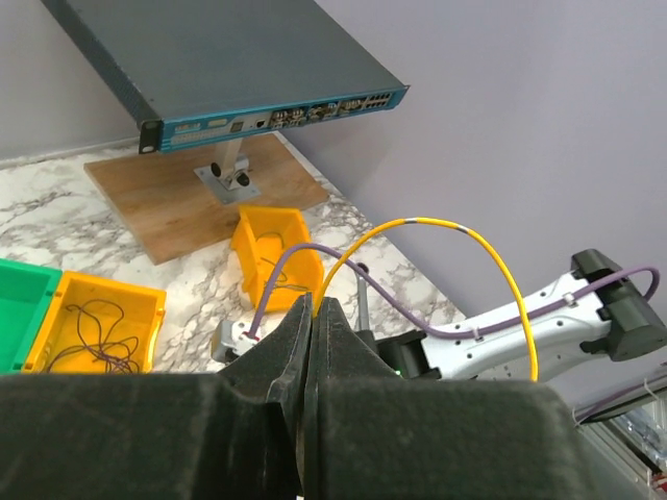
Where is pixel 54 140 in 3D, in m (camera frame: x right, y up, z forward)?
(-0.468, 0.191, 0.670)

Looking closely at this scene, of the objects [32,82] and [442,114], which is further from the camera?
[442,114]

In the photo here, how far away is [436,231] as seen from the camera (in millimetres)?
929

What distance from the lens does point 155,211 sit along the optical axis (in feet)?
2.25

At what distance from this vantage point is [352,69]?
0.65 meters

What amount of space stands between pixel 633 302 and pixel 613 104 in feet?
1.42

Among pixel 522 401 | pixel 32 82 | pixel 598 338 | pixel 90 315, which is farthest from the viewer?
pixel 32 82

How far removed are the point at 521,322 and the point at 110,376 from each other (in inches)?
16.69

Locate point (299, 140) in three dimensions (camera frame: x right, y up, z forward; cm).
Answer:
(-9.4, 29.5, 104.6)

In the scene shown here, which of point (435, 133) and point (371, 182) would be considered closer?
point (435, 133)

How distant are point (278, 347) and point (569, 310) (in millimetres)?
385

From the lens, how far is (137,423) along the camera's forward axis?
31mm

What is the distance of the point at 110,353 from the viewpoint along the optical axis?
0.52 metres

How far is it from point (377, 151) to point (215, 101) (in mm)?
534

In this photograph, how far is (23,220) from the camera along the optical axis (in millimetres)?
581

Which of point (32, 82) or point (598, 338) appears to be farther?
point (32, 82)

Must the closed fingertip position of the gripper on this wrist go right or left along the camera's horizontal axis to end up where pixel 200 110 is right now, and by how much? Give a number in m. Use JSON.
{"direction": "left", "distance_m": 0.139}

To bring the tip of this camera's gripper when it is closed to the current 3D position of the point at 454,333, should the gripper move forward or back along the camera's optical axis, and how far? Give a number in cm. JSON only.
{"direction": "forward", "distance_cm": 28.2}

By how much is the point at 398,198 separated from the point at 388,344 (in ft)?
1.80

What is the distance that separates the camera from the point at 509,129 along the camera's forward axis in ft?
2.49

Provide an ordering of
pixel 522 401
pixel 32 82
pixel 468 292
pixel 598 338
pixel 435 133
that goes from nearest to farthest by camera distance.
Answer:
1. pixel 522 401
2. pixel 598 338
3. pixel 32 82
4. pixel 435 133
5. pixel 468 292

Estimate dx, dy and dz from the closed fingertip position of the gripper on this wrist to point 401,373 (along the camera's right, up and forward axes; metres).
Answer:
(0.076, -0.108, 0.286)

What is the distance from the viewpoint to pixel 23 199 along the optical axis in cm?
60.1

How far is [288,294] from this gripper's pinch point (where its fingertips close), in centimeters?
53.5

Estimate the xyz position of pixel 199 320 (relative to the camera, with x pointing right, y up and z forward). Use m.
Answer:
(-0.208, -0.100, 0.621)

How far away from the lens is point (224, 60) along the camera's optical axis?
511 millimetres

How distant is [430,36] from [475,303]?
574 mm
